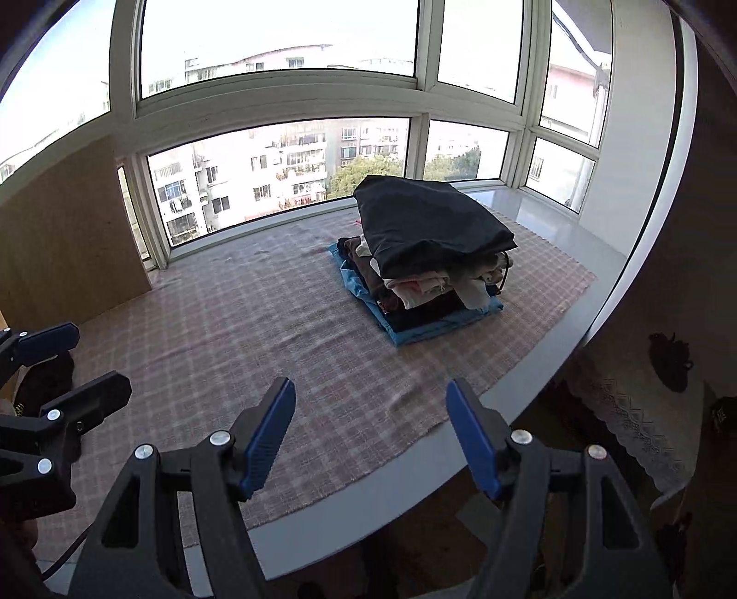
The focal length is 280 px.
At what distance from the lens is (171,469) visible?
2.41 inches

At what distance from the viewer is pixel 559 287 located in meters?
0.67

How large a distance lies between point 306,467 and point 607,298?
907 millimetres

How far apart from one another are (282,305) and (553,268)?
2.531 feet

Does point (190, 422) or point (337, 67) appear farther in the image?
point (337, 67)

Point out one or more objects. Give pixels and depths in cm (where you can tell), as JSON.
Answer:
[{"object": "brown board", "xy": [64, 239]}, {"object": "pink checked cloth", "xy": [258, 321], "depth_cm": 53.2}, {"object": "black garment", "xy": [428, 224], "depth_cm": 47.5}]

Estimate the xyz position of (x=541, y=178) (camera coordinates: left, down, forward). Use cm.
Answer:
(-91.8, -67.2, 120.6)

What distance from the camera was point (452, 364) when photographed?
0.47 m

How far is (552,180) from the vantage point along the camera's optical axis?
1158 mm

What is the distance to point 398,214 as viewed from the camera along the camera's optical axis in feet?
1.64

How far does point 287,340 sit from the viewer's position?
500 millimetres

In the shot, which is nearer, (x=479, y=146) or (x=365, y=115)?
(x=365, y=115)

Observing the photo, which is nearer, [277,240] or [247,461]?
[247,461]

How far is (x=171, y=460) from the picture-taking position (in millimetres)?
64

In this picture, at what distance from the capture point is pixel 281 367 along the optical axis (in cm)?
45.4

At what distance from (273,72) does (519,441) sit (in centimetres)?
81.7

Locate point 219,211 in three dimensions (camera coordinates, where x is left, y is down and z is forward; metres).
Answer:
(0.441, -0.274, 0.724)

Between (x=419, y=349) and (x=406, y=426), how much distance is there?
15.1 centimetres
